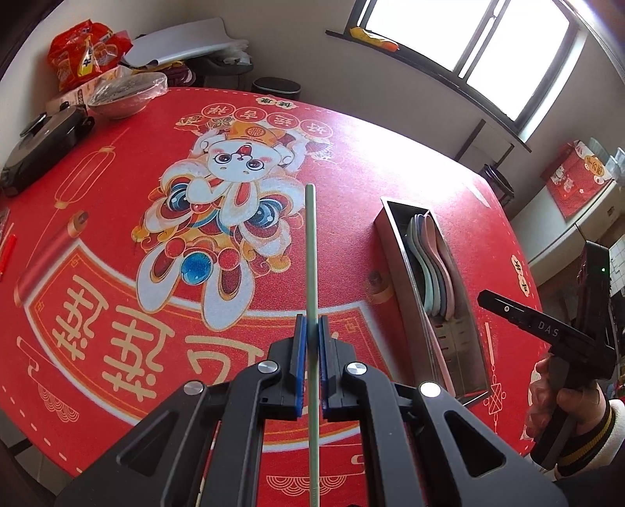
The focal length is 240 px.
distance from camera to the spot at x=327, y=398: 7.3 centimetres
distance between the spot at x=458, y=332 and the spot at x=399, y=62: 128.0 centimetres
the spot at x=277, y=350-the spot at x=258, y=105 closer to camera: The spot at x=277, y=350
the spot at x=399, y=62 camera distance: 85.8 centimetres
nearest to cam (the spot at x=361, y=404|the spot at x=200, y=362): The spot at x=361, y=404
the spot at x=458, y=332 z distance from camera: 26.0 centimetres
